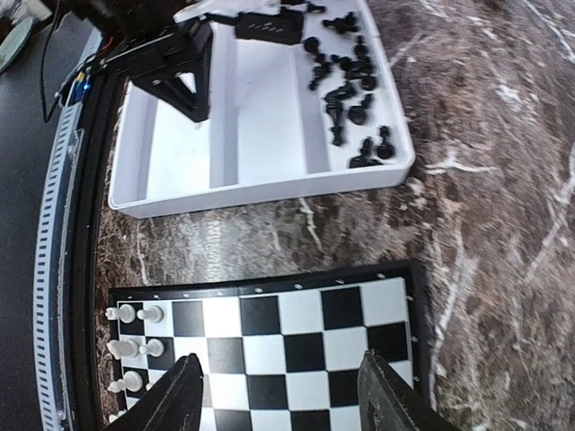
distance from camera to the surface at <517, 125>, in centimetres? roughly 23.4 cm
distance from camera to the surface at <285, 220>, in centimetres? roughly 26.3 cm
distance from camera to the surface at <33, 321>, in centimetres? roughly 29.9 cm
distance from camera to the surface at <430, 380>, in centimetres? roughly 20.4 cm
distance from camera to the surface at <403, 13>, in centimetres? roughly 29.2 cm
